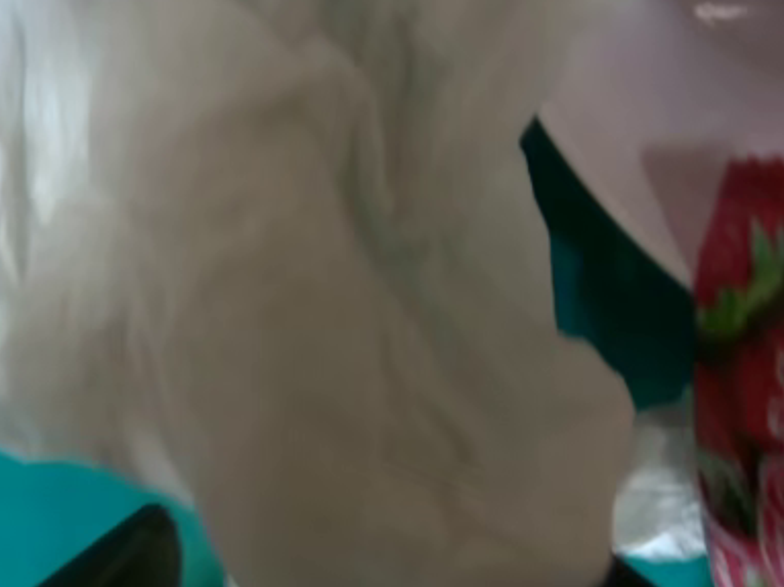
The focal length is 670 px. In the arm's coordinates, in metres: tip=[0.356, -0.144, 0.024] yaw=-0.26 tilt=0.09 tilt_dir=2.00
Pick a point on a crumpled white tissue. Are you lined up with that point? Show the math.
Crumpled white tissue: at (312, 346)
Going straight down, the gripper lands at: (349, 542)
Error right in the image ≈ -0.005 m
Error up in the image ≈ 0.029 m
Image right, in the arm's axes = (cos(yaw), sin(yaw)) = (cos(-0.26), sin(-0.26)) = (0.966, -0.257)
Image up, in the arm's axes = (-sin(yaw), cos(yaw)) = (0.257, 0.966)
Move = error right * image right + error up * image up = -0.005 * (0.966, -0.257) + 0.029 * (0.257, 0.966) = (0.003, 0.029) m
New position = tip + move = (0.356, -0.144) + (0.003, 0.029) = (0.359, -0.115) m
Length of the move = sqrt(0.003^2 + 0.029^2) = 0.029 m
Lined up (within 0.02 m)? 0.029 >= 0.02, so no
